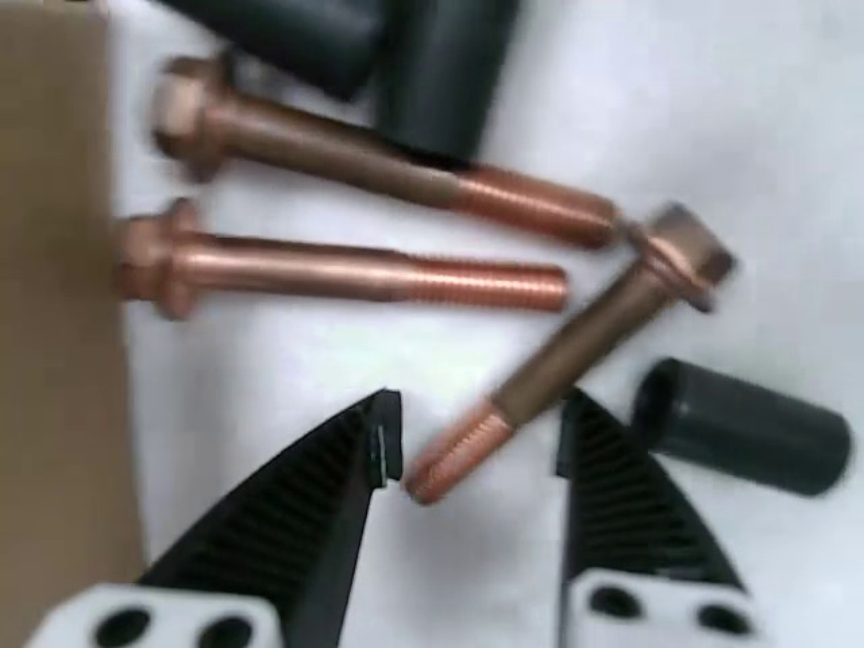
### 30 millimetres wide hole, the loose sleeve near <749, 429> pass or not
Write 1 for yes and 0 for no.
1

